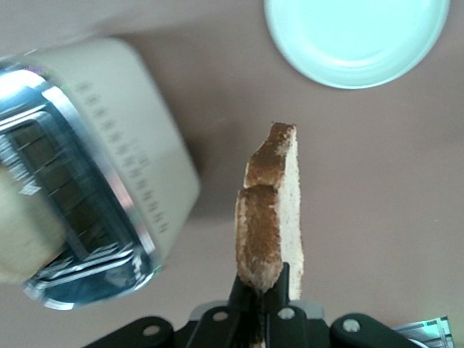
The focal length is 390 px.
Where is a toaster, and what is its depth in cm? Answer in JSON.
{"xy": [75, 117], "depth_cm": 32.6}
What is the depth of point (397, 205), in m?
0.545
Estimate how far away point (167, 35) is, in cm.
47.4
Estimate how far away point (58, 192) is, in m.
0.365
